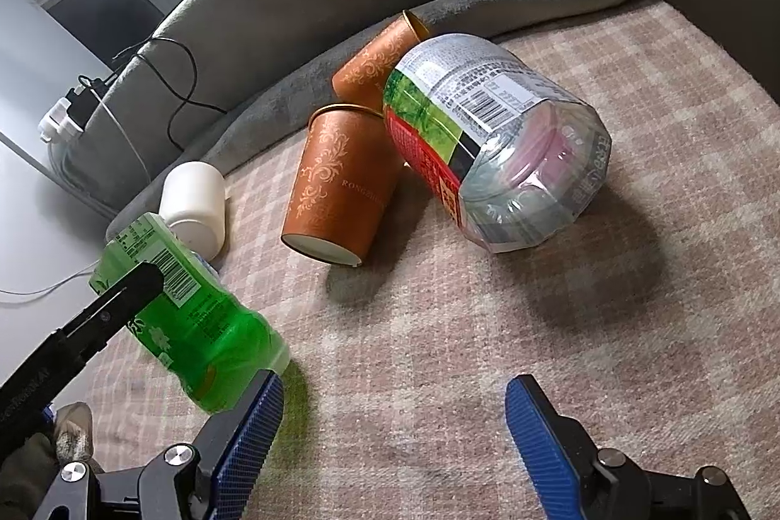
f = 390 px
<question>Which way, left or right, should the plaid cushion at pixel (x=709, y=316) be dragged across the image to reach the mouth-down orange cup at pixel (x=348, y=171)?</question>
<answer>Left.</answer>
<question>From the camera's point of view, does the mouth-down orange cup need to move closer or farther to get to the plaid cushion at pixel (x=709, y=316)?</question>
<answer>Closer.</answer>
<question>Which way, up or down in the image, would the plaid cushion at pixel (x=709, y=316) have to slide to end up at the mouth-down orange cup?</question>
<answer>Up.</answer>
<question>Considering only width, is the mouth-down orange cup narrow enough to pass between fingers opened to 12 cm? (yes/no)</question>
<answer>Yes.</answer>
